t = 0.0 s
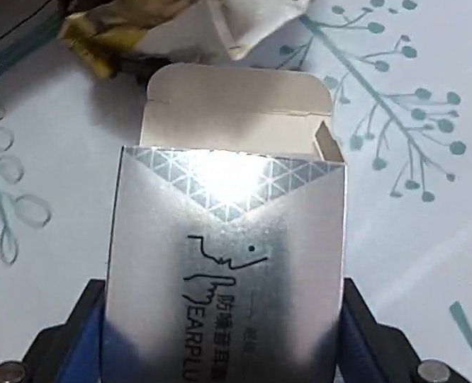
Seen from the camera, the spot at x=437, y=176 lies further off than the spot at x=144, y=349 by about 3.1cm.
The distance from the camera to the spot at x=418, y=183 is 13.7cm.
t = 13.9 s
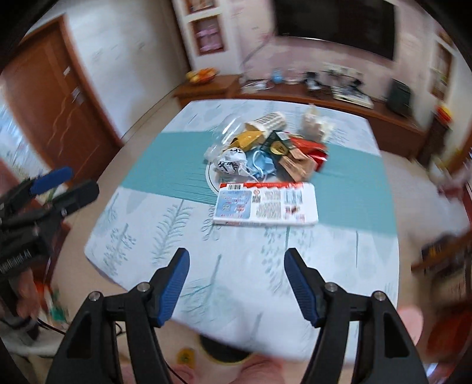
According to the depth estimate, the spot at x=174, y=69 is 233.1cm from the camera.
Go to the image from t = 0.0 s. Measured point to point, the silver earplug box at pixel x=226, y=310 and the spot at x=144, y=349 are 2.4cm apart.
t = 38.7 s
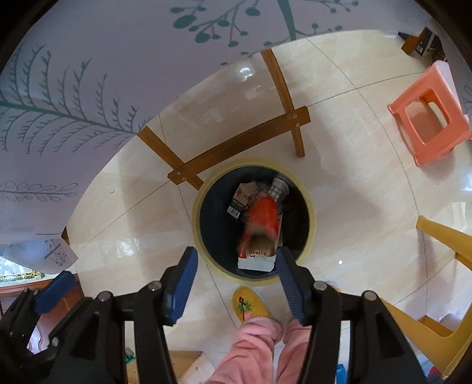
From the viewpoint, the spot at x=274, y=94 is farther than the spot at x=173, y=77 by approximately 50.5cm.
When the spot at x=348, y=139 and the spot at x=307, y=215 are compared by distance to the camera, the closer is the spot at x=307, y=215.
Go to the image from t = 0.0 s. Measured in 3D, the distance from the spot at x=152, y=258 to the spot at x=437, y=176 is 9.6cm.
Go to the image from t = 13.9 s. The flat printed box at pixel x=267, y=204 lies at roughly 30.7cm from the camera.
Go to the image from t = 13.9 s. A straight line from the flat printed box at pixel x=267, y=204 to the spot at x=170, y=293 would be 24.6cm long.
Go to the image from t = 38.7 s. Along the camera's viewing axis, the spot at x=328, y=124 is 49.8cm out.
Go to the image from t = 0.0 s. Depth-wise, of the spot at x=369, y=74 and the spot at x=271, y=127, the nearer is the spot at x=271, y=127.
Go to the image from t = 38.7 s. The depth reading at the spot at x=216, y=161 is 47.2cm.
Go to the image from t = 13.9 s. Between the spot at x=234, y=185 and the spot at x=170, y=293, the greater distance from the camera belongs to the spot at x=234, y=185.
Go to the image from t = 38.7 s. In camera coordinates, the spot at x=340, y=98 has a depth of 47.9cm.
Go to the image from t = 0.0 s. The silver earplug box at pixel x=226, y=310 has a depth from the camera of 10.7cm.
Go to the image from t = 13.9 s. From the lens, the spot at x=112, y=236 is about 33.1cm away.
